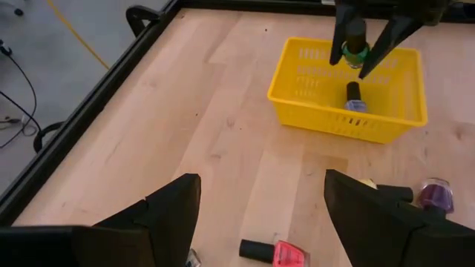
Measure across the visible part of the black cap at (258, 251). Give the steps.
Actual size ~ 3.0 cm
Opposite edges: (240, 248), (273, 254)
Size in pixels = sqrt((273 - 240)**2 + (254 - 248)**2) = 34 px
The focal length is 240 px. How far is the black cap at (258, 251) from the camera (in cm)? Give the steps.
Depth = focal length * actual size / size in pixels = 240 * 3.0 / 34 = 21.2 cm
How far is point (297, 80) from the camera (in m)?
0.33
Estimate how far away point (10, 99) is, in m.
1.76
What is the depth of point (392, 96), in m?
0.29
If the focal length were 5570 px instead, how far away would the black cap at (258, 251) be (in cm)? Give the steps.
Depth = focal length * actual size / size in pixels = 5570 * 3.0 / 34 = 491.5 cm
